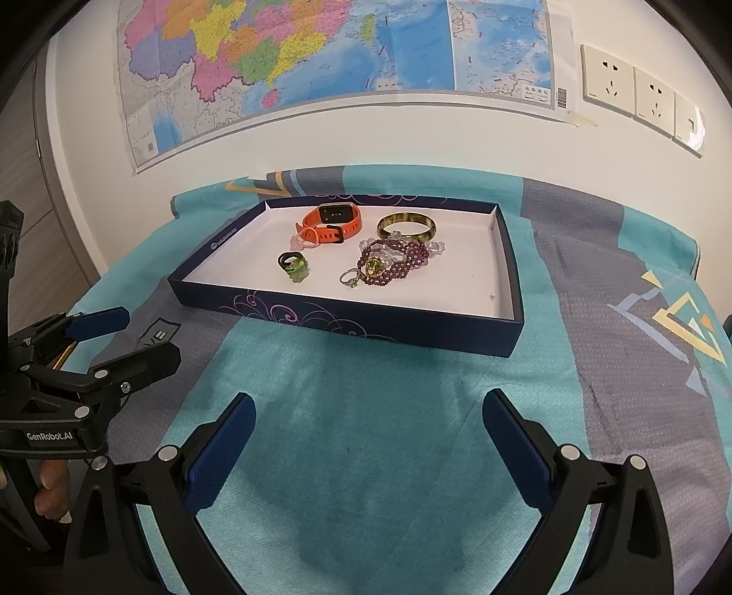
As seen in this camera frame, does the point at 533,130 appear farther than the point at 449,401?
Yes

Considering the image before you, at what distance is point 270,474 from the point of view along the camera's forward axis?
123mm

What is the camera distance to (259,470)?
125 mm

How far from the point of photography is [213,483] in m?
0.066

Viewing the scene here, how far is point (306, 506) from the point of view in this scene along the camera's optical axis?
0.362 ft

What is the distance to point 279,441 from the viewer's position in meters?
0.138

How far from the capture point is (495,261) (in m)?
0.236

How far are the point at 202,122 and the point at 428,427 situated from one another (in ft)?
1.971

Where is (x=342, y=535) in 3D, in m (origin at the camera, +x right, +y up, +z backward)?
(-0.011, -0.099, -0.099)

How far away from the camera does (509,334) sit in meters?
0.146

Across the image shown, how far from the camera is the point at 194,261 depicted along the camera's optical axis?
24.9cm

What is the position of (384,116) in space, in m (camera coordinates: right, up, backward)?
(0.023, 0.274, -0.315)

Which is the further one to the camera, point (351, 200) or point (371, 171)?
point (371, 171)

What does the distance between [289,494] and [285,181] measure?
433mm

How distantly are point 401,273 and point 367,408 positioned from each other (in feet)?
0.387

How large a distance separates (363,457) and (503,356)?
4.05 inches

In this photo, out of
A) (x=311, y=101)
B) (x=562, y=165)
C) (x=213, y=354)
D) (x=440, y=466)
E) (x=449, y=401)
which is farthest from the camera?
(x=311, y=101)
